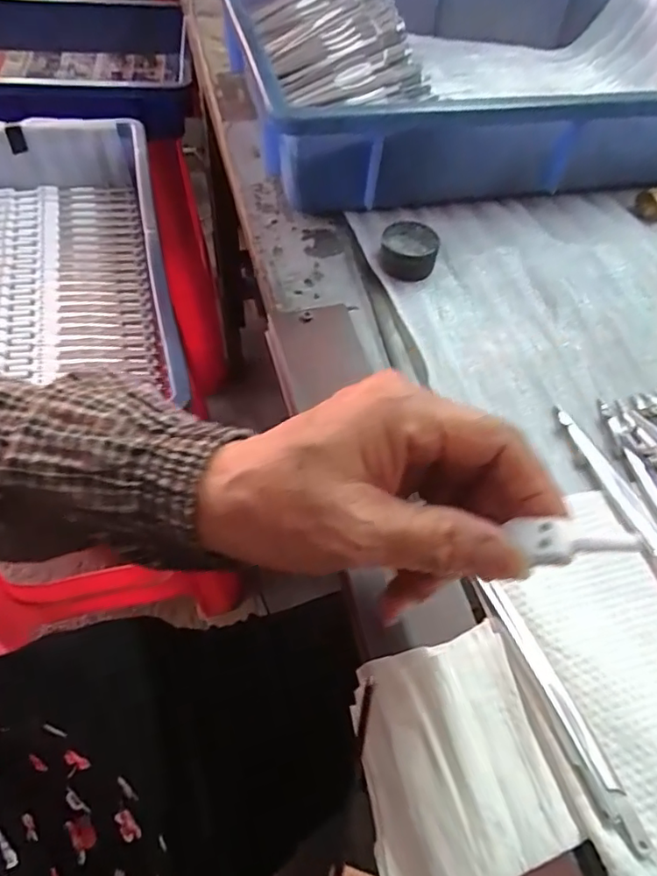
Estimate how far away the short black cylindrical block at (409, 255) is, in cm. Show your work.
Edges: (379, 251), (438, 251)
Physical size ≈ 4.0 cm
Size in the image = 438 - 379 = 59 px
Focal length ≈ 550 px
Depth = focal length × physical size / size in the image = 550 × 4.0 / 59 = 37.3 cm
